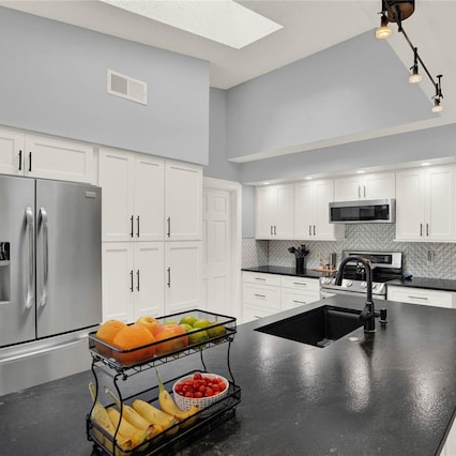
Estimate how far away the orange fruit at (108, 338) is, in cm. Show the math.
Edges: (117, 319), (102, 355)
Physical span: about 10.0 cm
Apparent span = sqrt((117 - 102)^2 + (355 - 319)^2) = 39 px
Focal length: about 350 px
Depth = focal length * physical span / apparent span = 350 * 10.0 / 39 = 89.7 cm
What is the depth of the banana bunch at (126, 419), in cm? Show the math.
Edges: (91, 428), (164, 428)
Physical span: about 17.5 cm
Apparent span = 164 - 91 = 73 px
Depth = focal length * physical span / apparent span = 350 * 17.5 / 73 = 83.9 cm
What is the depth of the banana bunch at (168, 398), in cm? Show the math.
Edges: (156, 374), (199, 410)
Physical span: about 15.1 cm
Apparent span = sqrt((199 - 156)^2 + (410 - 374)^2) = 56 px
Depth = focal length * physical span / apparent span = 350 * 15.1 / 56 = 94.4 cm
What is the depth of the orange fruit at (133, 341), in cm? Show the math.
Edges: (112, 342), (154, 342)
Physical span: about 10.3 cm
Apparent span = 154 - 112 = 42 px
Depth = focal length * physical span / apparent span = 350 * 10.3 / 42 = 85.8 cm
